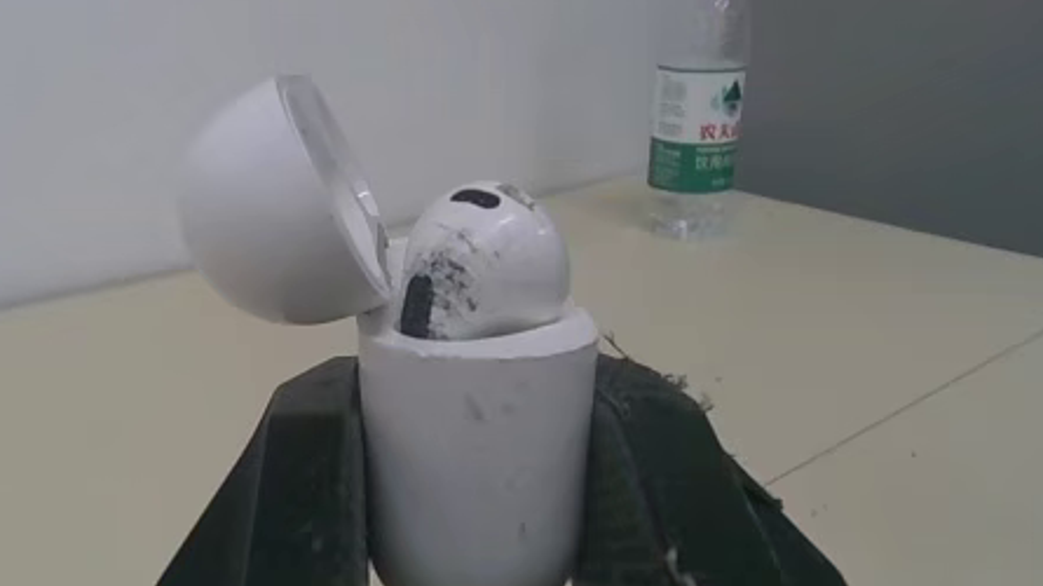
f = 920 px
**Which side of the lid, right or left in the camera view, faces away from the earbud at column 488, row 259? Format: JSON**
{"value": "left"}

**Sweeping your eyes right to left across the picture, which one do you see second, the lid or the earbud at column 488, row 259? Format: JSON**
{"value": "the lid"}

